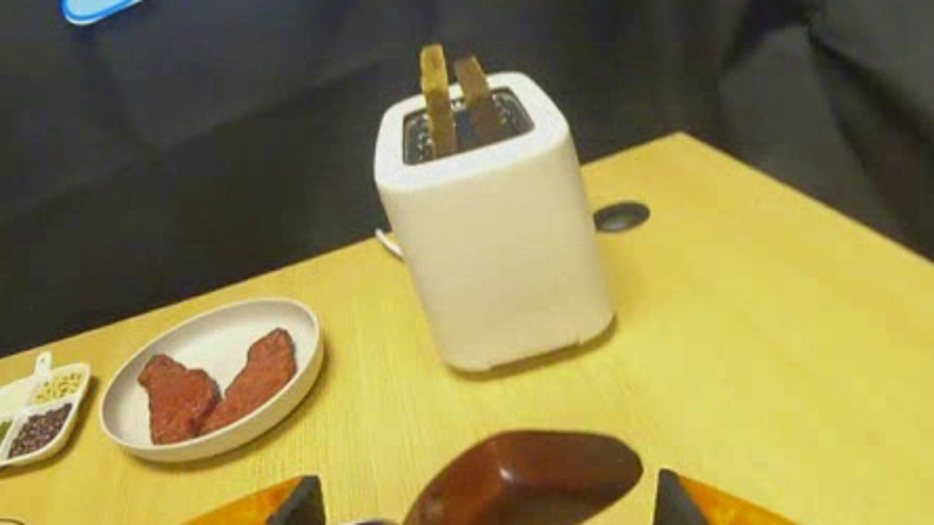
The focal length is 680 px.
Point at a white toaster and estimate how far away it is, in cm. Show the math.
Pixel: (487, 206)
Edges: (398, 247), (584, 195)
Size in the image = sqrt((584 - 398)^2 + (247 - 195)^2) = 193 px
Real size: about 11.1 cm
Distance = focal length * real size / size in the image = 680 * 11.1 / 193 = 39.1 cm
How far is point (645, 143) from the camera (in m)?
0.750
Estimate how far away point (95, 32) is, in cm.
62.7
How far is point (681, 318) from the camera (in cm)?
42.1
